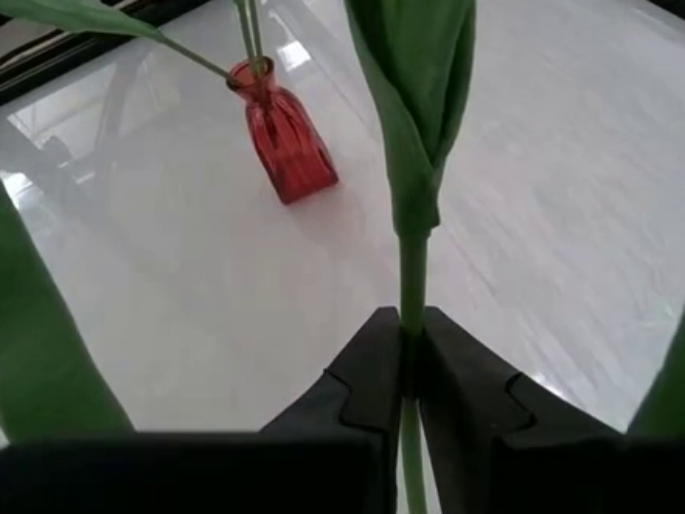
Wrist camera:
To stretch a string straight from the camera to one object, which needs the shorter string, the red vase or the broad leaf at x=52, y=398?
the broad leaf
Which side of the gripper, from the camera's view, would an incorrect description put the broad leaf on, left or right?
right
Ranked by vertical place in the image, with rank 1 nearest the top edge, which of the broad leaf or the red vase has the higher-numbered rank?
the broad leaf
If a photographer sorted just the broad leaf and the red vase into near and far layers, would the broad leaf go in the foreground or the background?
the foreground
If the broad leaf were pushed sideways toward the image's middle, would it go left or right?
right
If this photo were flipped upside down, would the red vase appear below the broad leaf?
yes
